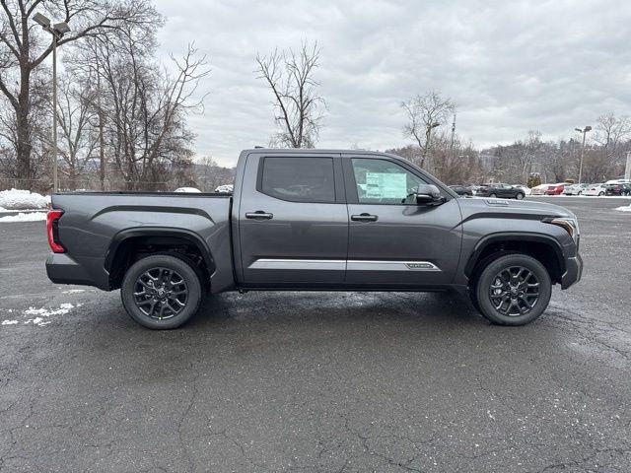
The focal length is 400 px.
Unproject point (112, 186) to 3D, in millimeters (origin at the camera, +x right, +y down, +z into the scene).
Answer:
(-14757, -3626, 29109)

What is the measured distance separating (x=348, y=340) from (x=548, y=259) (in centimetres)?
251

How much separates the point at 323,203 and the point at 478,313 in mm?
2374

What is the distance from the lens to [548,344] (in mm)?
3971

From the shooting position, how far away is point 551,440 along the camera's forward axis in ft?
8.25

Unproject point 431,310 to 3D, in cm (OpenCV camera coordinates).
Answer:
(144, 93, 498)

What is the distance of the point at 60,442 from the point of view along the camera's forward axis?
246cm

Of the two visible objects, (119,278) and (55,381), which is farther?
(119,278)

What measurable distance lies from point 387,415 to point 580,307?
3819 mm

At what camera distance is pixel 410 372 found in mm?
3373

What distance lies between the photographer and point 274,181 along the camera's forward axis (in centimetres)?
429

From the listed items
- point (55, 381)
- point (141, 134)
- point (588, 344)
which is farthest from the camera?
point (141, 134)

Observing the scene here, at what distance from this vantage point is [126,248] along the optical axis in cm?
426

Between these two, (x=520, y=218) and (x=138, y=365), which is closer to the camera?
(x=138, y=365)

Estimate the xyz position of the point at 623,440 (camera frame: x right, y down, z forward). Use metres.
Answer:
(1.93, 1.28, 2.51)

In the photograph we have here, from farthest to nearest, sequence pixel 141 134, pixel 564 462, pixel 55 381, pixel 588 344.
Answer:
pixel 141 134 > pixel 588 344 > pixel 55 381 > pixel 564 462

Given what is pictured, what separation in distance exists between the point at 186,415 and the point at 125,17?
1313 inches

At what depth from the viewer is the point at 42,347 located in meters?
3.87

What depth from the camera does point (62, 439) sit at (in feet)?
8.21

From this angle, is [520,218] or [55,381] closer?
[55,381]

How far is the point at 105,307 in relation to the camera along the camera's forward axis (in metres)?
5.09

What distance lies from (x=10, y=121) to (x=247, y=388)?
37.7m

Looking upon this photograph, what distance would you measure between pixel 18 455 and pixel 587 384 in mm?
4017
